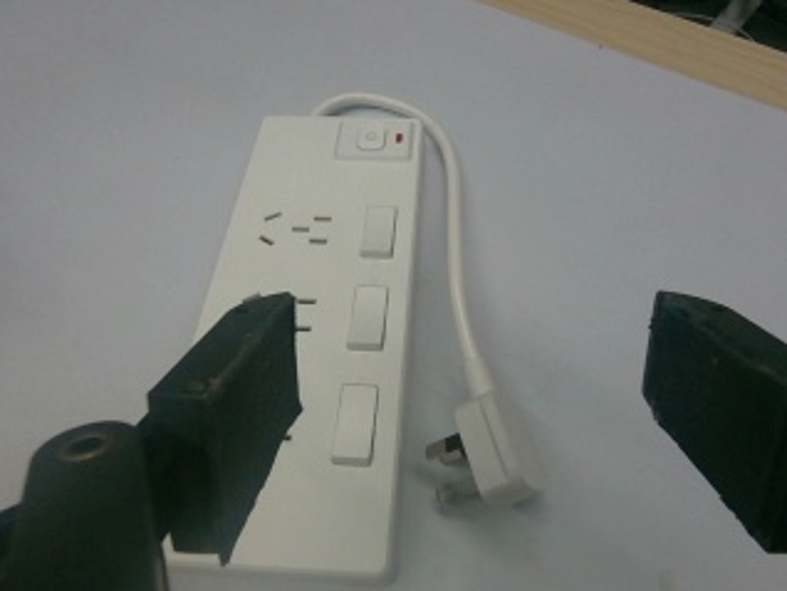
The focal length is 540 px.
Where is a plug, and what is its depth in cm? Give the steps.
Pixel: (491, 446)
Edges: (463, 405), (496, 504)
Apparent size = √((496 − 463)² + (504 − 405)²) = 104 px
Actual size ≈ 3.4 cm
Depth = focal length × actual size / apparent size = 540 × 3.4 / 104 = 17.7 cm
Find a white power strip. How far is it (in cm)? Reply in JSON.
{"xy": [320, 243], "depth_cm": 23.7}
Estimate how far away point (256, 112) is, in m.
0.321
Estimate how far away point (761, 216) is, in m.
0.270
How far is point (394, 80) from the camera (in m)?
0.335
